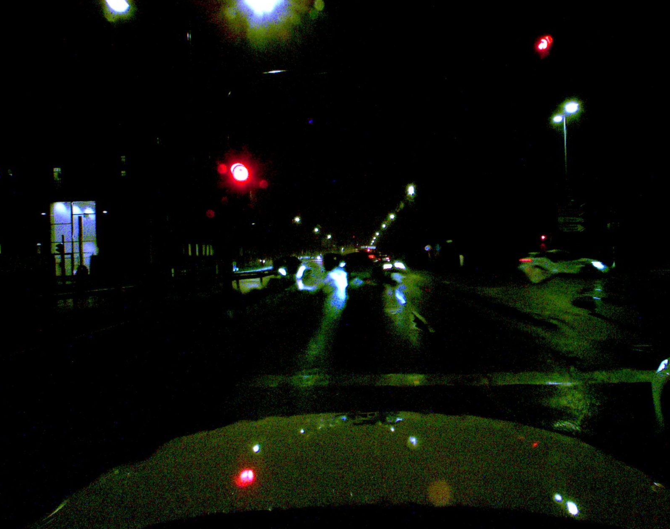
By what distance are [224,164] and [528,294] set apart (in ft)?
37.9

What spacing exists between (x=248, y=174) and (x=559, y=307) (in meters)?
9.09

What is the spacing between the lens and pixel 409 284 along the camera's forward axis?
20.2 metres

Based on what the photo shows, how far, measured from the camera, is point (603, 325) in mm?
8219

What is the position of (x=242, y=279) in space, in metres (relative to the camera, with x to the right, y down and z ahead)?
(-3.90, 0.66, 18.01)

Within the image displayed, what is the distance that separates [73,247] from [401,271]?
22.8 metres

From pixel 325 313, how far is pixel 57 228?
25.9 metres

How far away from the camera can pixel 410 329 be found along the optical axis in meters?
8.56

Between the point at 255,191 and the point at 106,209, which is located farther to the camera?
the point at 106,209

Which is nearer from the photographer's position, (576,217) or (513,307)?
(513,307)

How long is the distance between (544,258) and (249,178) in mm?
19316

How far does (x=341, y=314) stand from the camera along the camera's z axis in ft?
36.1

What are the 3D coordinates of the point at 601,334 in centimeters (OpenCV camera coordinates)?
(506, 131, 743)

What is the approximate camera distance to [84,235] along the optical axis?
2983 cm

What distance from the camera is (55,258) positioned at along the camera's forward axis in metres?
33.9

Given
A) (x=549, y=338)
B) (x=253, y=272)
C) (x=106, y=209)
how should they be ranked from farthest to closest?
(x=106, y=209) → (x=253, y=272) → (x=549, y=338)

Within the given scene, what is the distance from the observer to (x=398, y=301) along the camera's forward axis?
13.6 metres

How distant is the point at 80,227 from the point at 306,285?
20462 mm

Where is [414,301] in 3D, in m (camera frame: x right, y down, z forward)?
(2.78, 1.24, 13.82)

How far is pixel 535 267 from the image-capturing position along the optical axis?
2263cm

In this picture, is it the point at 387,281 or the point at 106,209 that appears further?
the point at 106,209

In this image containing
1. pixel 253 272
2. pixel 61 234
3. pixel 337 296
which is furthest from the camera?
pixel 61 234

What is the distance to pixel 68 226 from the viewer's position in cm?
2931
